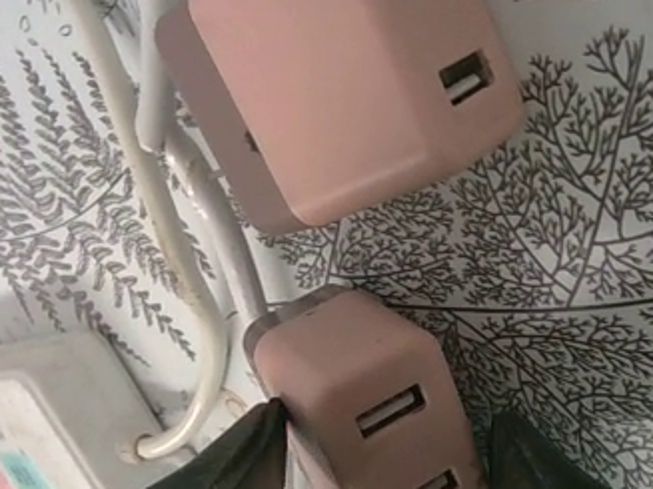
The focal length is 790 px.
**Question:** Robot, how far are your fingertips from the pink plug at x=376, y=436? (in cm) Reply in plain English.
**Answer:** The fingertips are 1.3 cm from the pink plug at x=376, y=436.

